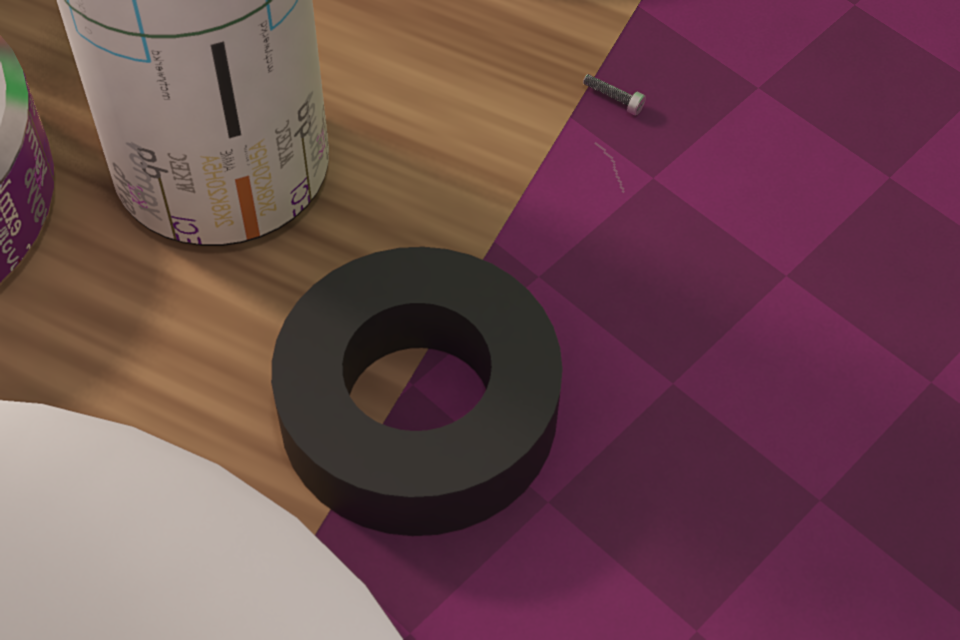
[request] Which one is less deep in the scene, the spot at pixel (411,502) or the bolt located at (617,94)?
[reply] the spot at pixel (411,502)
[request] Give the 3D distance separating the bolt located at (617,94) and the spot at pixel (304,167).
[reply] 85 millimeters
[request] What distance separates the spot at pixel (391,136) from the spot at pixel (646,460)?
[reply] 109 millimeters
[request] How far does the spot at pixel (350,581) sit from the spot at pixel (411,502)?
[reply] 20 millimeters
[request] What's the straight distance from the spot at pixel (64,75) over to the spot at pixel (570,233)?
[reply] 138 millimeters
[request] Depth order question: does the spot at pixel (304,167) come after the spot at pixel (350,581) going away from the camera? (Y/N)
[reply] Y
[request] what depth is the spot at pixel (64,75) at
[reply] 390 millimeters
